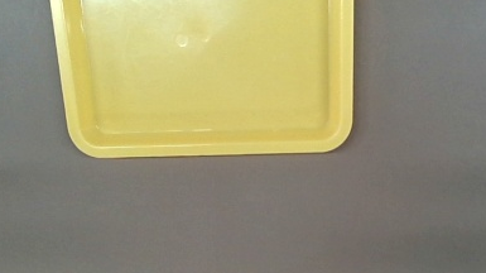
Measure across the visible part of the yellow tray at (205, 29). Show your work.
True size ≈ 33.8 cm
Opposite edges: (55, 34), (352, 26)
Apparent size = √((352 - 55)² + (34 - 26)²) = 297 px
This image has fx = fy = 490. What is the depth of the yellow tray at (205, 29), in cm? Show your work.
Depth = focal length · true size / apparent size = 490 · 33.8 / 297 = 55.8 cm
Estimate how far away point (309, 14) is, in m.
0.559
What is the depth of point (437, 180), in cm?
60.1
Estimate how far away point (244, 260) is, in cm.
64.0
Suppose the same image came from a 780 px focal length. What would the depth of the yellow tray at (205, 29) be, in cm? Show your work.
Depth = focal length · true size / apparent size = 780 · 33.8 / 297 = 88.8 cm
